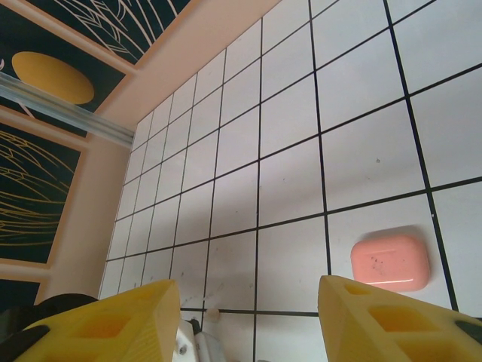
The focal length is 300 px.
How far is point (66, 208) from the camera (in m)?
0.766
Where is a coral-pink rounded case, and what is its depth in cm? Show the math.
Location: (390, 261)
Edges: (351, 267), (427, 261)
Span in the image = √((427 − 351)² + (267 − 261)²) = 76 px
Actual span ≈ 5.8 cm
Depth = focal length × actual span ÷ span in the image = 300 × 5.8 ÷ 76 = 22.9 cm
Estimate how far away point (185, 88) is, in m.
0.698
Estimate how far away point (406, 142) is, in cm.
27.8
